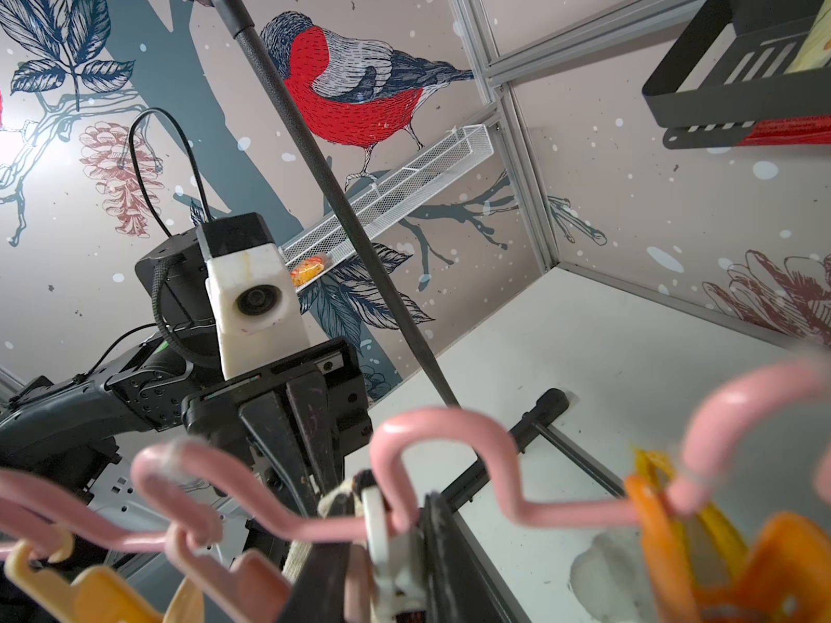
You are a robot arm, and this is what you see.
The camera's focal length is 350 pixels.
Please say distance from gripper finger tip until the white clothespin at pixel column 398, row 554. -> roughly 1.8cm
